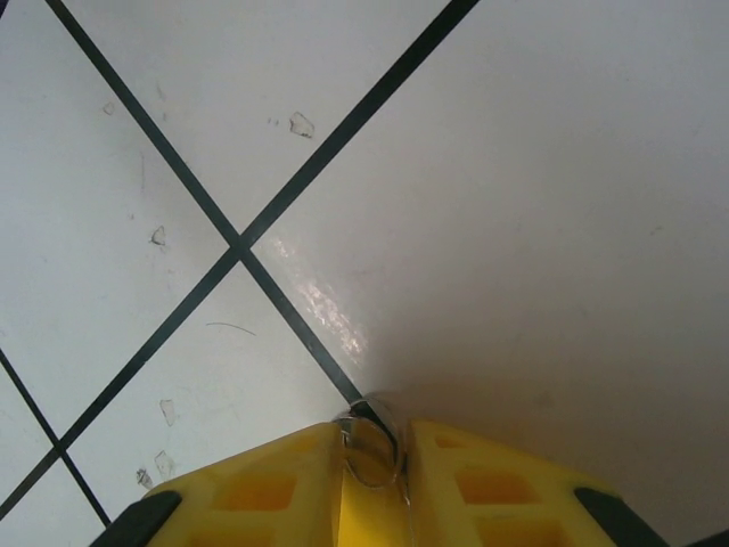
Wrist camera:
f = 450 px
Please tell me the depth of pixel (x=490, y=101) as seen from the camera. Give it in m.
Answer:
0.079m
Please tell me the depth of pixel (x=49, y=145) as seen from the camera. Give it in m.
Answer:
0.124m
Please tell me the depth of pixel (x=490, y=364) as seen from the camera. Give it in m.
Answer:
0.086m
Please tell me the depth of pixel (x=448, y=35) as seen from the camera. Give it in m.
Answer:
0.080m
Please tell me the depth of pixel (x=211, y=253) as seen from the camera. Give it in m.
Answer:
0.108m
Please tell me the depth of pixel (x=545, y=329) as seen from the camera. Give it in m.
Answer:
0.082m
